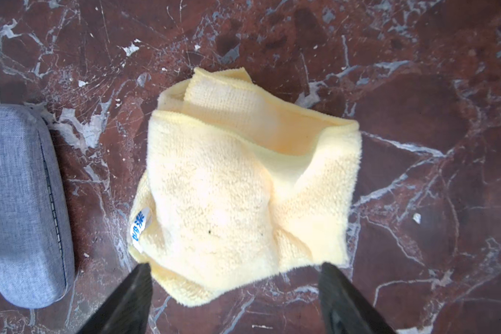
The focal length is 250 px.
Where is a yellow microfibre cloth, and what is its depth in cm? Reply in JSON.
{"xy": [242, 200], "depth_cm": 14.3}
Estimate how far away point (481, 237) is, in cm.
17.9
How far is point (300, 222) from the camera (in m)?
0.162
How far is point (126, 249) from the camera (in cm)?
22.1
